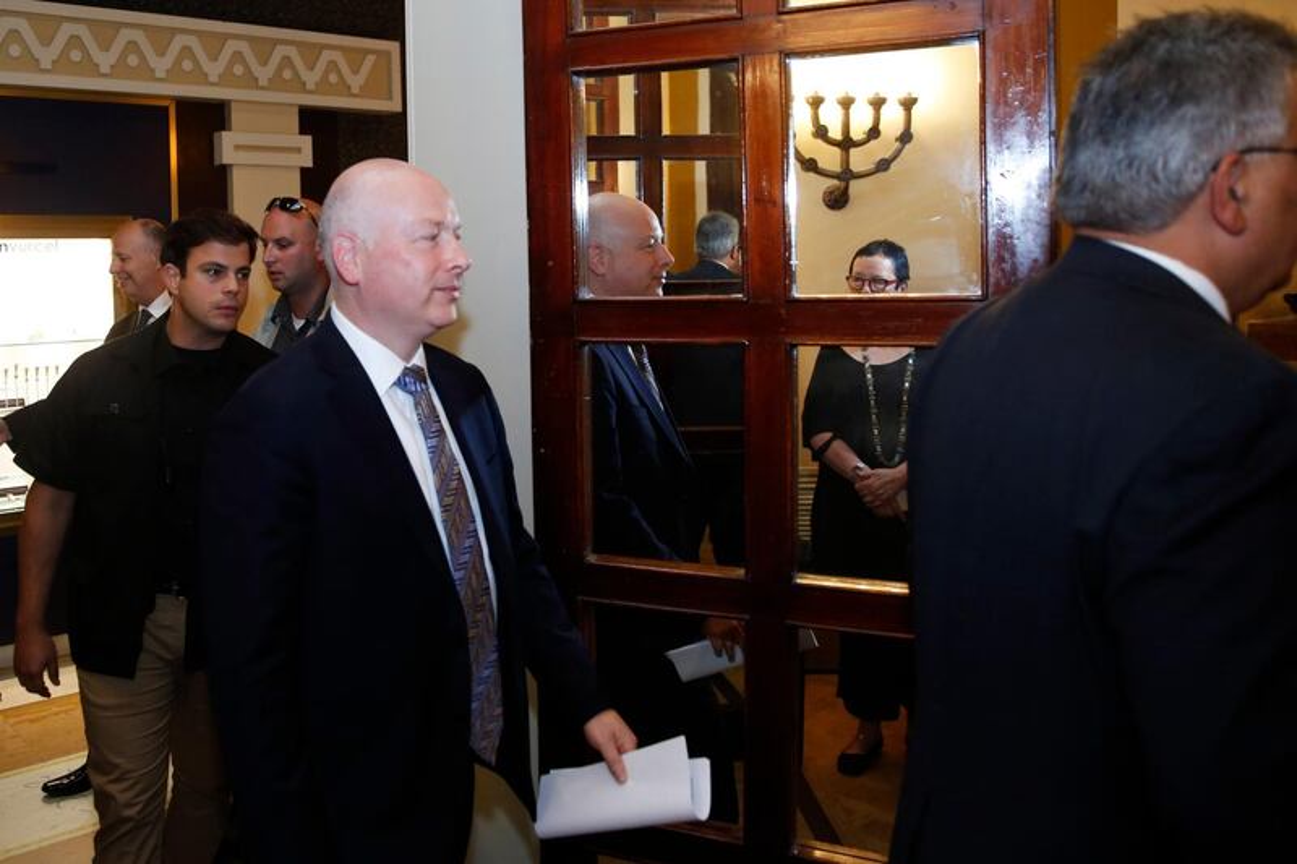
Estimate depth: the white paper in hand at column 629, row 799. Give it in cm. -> It's roughly 240.2 centimeters from the lens.
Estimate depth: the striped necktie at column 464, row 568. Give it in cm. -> It's roughly 244.4 centimeters from the lens.
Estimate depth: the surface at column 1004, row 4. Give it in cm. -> It's roughly 229.9 centimeters from the lens.
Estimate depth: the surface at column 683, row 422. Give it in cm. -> It's roughly 263.4 centimeters from the lens.
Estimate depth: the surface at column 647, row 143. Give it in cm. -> It's roughly 260.5 centimeters from the lens.
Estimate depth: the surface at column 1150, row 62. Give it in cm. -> It's roughly 183.4 centimeters from the lens.
